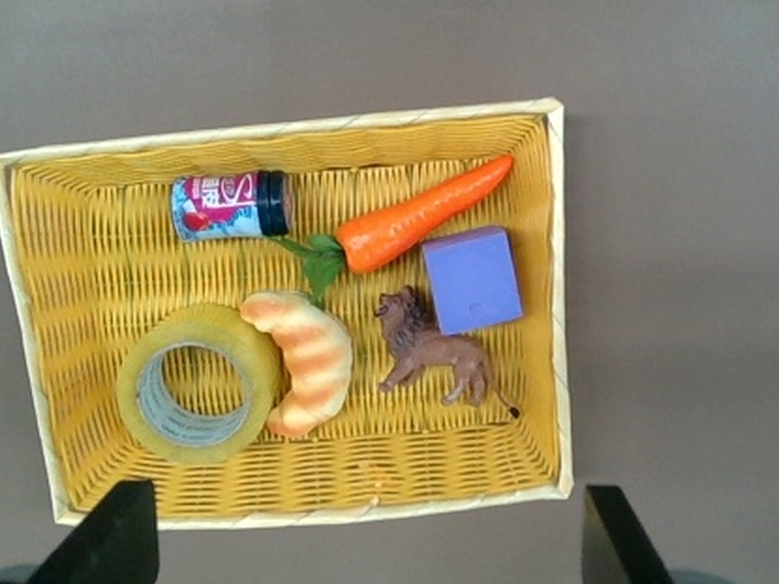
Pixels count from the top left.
Prompt: An arrow in the image starts at the carrot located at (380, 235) and ends at the small bottle located at (246, 205). Ignoring vertical movement, which way does it point, left or right?
Response: Left

Prompt: Which direction would be a mistaken instruction for sliding from the carrot over to the tape in this image, left or right?
Response: Right

Prompt: Supposing the image were spun a quarter turn twice, would the croissant lie to the right or left of the tape?
Response: Left

Prompt: If the small bottle located at (246, 205) slid sideways at a constant speed, which way, left or right, would get it out of the photo later?
Response: Right

